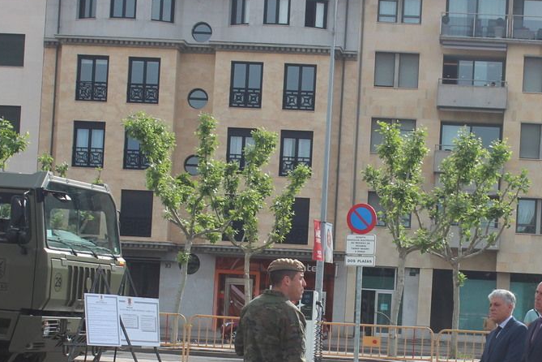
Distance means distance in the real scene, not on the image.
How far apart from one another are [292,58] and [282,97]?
1677 millimetres

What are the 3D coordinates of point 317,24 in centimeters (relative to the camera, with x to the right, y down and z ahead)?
(189, -632, 5196)

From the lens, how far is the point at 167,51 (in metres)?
52.1

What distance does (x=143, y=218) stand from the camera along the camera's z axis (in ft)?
170

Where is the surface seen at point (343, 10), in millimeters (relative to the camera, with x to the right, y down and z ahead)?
(2994, -6964, 52325)

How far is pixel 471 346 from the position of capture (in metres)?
32.3

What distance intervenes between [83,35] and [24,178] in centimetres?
3717

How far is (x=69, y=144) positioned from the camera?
52.4 metres

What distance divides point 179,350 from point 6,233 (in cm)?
1724

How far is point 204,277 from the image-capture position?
5167 centimetres

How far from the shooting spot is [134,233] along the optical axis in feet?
170

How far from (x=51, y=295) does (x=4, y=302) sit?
1.85ft

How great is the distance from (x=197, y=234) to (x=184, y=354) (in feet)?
55.6

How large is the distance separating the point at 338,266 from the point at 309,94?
703 cm

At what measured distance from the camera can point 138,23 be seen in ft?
172

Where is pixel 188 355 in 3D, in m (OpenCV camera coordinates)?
(-2.10, 4.43, 32.26)

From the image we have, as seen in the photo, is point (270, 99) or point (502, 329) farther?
point (270, 99)

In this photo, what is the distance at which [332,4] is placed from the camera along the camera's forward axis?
51.7 m

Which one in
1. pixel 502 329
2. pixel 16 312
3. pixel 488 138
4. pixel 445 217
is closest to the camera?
pixel 502 329

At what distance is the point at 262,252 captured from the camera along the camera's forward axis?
5046 centimetres

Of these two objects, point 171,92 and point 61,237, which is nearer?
point 61,237

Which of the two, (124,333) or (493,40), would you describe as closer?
(124,333)

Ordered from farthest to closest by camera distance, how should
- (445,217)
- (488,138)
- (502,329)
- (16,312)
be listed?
(488,138) > (445,217) > (16,312) > (502,329)
